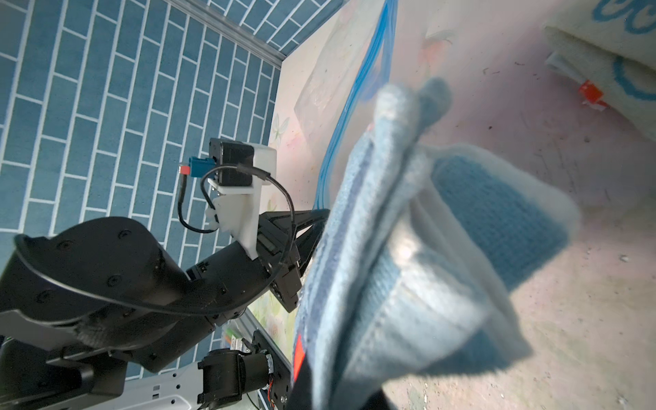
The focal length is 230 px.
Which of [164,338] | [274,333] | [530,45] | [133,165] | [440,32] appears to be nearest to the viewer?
[164,338]

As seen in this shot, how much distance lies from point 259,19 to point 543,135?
2.275 feet

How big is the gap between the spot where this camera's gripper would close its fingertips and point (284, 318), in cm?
43.3

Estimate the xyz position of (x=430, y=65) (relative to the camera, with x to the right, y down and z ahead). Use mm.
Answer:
(134, -185, 311)

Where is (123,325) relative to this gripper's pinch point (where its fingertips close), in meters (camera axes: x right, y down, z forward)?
(-0.129, 0.014, 0.047)

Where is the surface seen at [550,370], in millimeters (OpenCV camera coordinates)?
(175, 117, 183)

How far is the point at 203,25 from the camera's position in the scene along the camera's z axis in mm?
634

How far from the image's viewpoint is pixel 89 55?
512mm

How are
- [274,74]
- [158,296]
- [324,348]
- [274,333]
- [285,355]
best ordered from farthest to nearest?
[274,74], [274,333], [285,355], [158,296], [324,348]

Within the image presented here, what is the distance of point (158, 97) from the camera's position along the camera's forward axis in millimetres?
588

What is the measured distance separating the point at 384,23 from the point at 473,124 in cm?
26.1

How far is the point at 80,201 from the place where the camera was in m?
0.517

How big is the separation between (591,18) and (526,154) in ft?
0.312

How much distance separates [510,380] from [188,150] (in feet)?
2.494

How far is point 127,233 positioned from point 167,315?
61 millimetres

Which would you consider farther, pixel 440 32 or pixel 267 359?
pixel 267 359

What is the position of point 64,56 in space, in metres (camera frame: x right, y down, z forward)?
(-0.568, -0.309, 0.492)

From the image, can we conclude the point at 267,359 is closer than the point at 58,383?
No

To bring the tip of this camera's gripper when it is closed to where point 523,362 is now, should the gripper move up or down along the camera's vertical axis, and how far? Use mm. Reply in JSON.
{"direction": "down", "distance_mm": 68}

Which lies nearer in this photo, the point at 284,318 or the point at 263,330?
the point at 284,318

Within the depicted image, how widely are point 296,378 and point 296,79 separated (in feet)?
2.263

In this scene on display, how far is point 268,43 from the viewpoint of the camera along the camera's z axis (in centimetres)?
69.4

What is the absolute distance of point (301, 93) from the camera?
59.9cm

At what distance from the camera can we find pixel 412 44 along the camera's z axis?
34.0 cm

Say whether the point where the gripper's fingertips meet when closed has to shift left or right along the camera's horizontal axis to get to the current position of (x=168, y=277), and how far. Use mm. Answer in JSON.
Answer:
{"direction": "left", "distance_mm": 109}

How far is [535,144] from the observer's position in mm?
211

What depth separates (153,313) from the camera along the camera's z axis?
0.151 m
